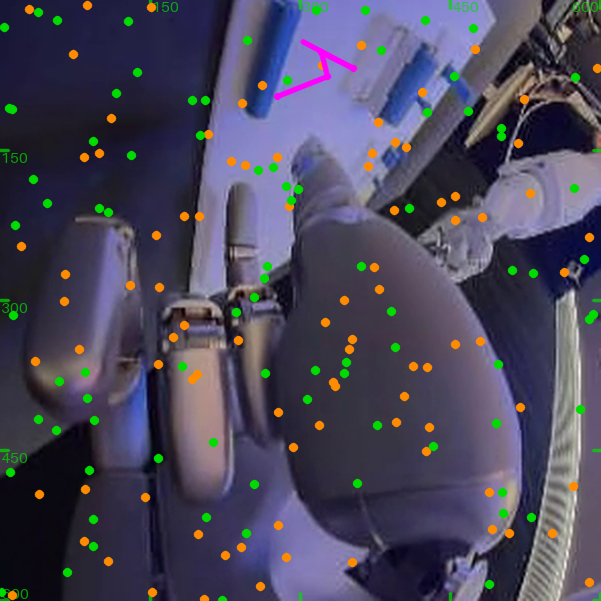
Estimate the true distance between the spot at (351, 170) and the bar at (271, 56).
0.239 metres
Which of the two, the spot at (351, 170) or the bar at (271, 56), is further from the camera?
the spot at (351, 170)
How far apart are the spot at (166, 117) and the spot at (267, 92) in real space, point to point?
0.050 metres
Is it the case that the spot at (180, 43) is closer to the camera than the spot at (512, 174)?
yes
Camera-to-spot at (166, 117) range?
0.107 metres
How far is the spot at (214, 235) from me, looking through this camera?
0.219 metres
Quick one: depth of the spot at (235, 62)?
0.105 metres
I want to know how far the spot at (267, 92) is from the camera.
0.113 metres
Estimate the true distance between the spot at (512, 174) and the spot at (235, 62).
0.464 metres
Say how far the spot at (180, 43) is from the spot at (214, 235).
0.142 metres
